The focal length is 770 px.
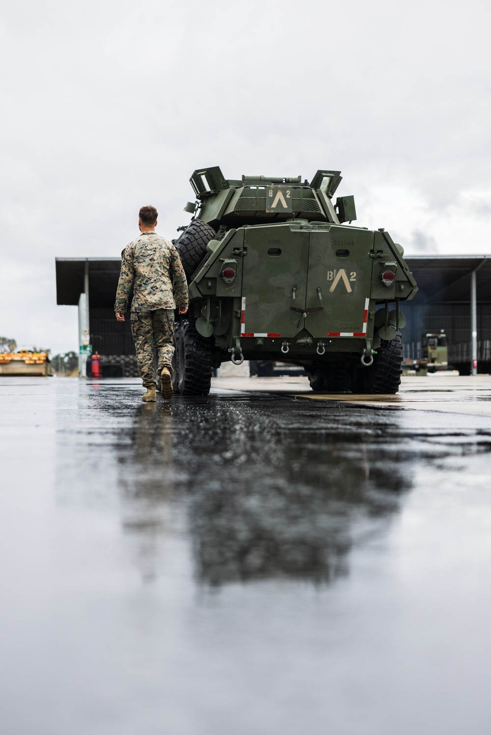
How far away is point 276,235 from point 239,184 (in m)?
1.92

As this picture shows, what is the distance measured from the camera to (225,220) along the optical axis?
1023 centimetres

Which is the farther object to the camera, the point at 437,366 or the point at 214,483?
the point at 437,366

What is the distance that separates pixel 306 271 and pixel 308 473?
6609 millimetres

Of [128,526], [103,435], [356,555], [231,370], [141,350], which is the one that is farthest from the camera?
[231,370]

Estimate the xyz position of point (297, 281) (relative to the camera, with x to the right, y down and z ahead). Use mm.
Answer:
(617, -1020, 9148)

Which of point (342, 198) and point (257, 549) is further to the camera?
point (342, 198)

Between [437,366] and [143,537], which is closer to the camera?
[143,537]

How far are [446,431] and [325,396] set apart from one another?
480cm

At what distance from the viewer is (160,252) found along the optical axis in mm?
7684

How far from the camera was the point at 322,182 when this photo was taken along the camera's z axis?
10750 mm

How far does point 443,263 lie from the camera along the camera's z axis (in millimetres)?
35250

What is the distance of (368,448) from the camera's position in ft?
11.4

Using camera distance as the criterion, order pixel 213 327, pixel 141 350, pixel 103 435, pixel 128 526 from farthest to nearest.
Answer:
pixel 213 327 → pixel 141 350 → pixel 103 435 → pixel 128 526

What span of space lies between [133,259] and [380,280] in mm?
3162

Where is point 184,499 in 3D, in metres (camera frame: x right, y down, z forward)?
(-0.18, 0.38, 2.24)

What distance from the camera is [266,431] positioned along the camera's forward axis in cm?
430

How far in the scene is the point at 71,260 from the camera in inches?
1265

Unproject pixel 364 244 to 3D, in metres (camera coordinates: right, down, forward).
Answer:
(1.40, -1.45, 9.17)

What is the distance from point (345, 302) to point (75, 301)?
1403 inches

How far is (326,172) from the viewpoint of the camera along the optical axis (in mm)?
10805

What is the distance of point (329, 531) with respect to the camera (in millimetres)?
1827

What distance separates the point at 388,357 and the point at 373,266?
120cm
